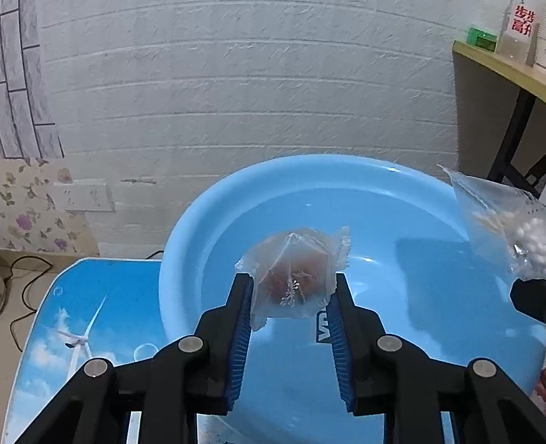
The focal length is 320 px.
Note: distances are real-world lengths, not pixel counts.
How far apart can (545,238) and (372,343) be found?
92 millimetres

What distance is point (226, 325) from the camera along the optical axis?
0.092m

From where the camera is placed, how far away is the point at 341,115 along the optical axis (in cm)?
63.5

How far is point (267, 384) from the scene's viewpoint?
0.679ft

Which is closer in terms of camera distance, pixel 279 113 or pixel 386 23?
pixel 386 23

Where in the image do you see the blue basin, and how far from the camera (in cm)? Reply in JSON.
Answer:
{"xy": [395, 213], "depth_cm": 28.0}

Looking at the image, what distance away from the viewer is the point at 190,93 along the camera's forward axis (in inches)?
23.06

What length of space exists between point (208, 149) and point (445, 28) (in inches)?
22.62

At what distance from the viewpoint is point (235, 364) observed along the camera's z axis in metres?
0.082

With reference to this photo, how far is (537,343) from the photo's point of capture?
0.424ft

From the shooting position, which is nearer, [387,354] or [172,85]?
[387,354]

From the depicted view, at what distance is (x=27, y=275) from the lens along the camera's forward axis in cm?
86.0

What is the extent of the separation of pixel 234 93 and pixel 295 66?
5.13 inches

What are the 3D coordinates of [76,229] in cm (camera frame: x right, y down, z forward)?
(-57.3, 3.1, 80.6)

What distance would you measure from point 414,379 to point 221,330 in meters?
0.055

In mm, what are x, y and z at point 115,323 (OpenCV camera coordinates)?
(-136, 89, 243)

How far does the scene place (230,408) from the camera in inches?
2.80

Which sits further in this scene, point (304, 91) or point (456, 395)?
point (304, 91)
